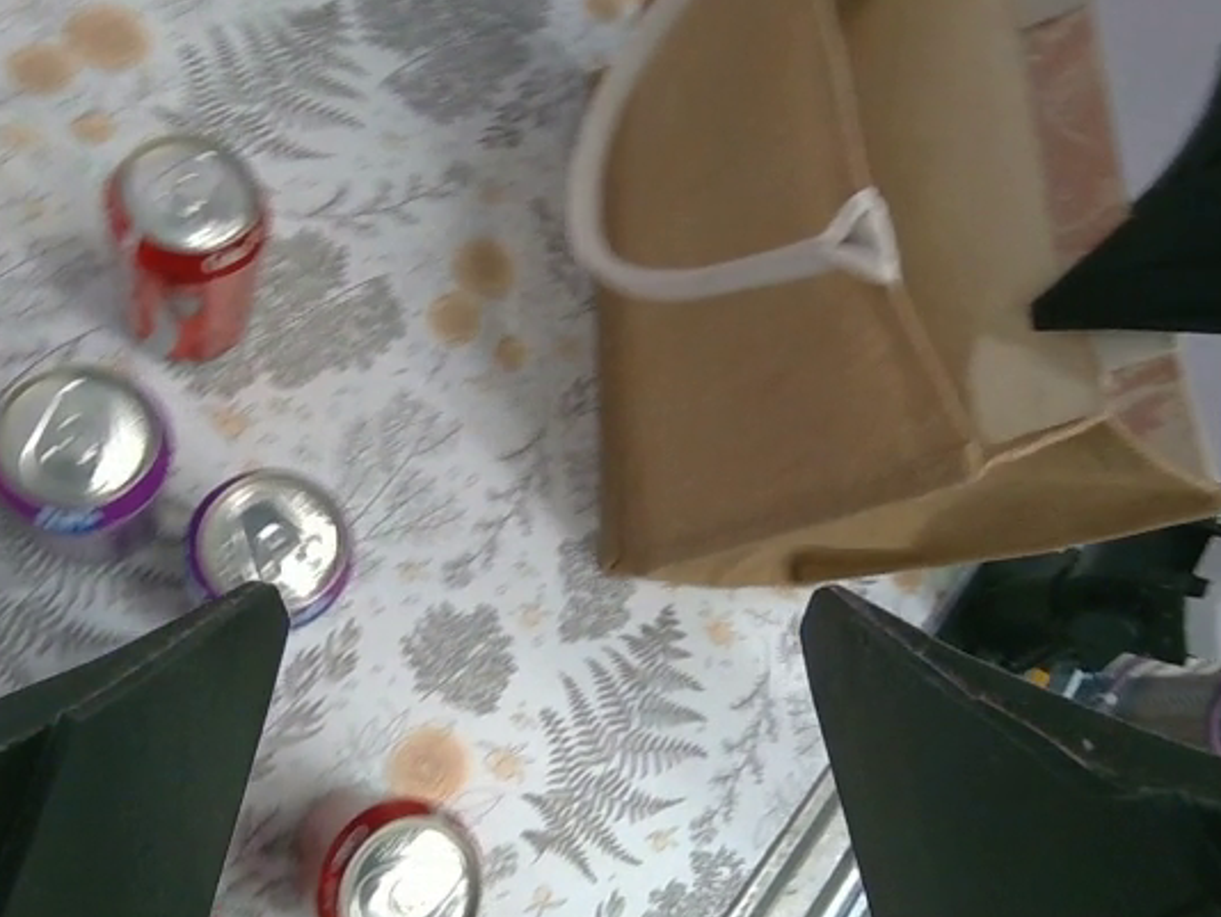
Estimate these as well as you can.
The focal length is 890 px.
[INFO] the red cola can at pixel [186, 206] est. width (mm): 57
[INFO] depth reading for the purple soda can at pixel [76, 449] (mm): 321
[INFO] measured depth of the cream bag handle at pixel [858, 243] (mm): 314
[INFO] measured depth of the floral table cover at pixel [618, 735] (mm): 500
